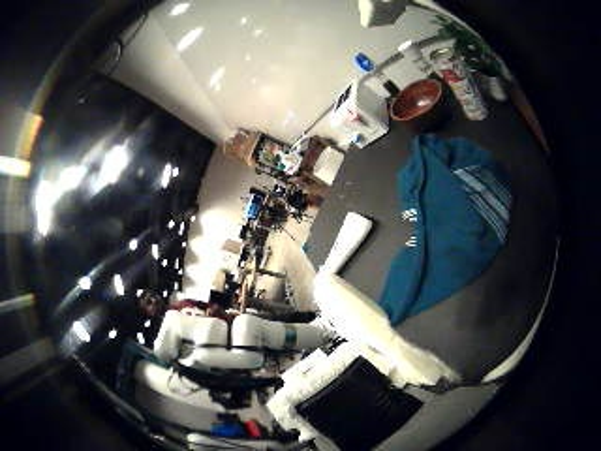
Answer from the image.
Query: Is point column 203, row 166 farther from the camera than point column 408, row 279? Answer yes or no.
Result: yes
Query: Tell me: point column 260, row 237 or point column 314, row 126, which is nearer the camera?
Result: That's point column 314, row 126.
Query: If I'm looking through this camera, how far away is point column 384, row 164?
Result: Roughly 0.41 meters from the viewpoint.
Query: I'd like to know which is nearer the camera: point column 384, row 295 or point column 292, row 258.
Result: Point column 384, row 295, I think.
